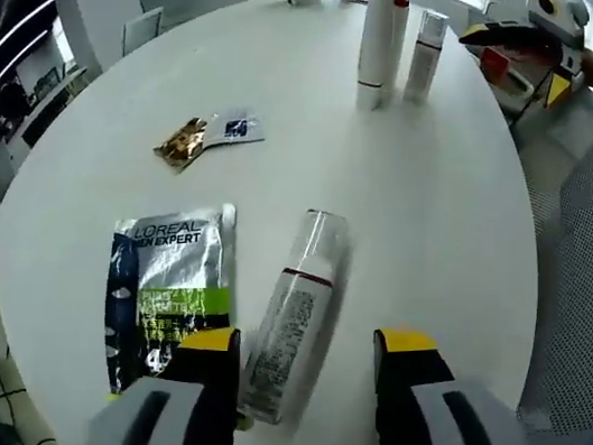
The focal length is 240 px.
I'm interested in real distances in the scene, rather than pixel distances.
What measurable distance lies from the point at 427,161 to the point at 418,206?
0.056 m

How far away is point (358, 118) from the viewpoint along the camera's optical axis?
0.224 m

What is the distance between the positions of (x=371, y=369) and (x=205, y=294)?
0.380 ft

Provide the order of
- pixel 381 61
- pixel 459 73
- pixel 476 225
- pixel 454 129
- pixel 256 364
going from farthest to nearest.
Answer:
pixel 459 73, pixel 454 129, pixel 381 61, pixel 476 225, pixel 256 364

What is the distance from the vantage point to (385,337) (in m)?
0.095

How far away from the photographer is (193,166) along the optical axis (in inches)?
8.07

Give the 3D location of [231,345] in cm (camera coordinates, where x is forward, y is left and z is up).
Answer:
(8.9, 2.8, -5.3)

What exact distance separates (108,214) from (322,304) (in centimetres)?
22.5

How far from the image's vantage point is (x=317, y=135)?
8.40 inches

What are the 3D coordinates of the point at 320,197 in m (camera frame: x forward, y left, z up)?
(0.178, -0.018, 0.019)

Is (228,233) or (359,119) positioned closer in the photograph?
(228,233)

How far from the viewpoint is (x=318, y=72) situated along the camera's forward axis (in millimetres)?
282

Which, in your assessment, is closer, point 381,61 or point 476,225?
point 476,225

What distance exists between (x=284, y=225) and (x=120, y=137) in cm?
28.4

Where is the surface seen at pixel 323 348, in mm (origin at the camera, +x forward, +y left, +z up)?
(127, -15, -75)

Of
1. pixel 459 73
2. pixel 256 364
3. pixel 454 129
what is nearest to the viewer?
pixel 256 364

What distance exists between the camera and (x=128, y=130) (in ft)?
0.841

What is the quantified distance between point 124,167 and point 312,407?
292mm

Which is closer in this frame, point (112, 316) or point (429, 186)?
point (112, 316)

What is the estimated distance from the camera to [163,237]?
16.6 centimetres

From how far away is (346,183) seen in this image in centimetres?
18.4

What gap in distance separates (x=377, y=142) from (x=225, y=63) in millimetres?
303

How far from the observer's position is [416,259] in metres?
0.149
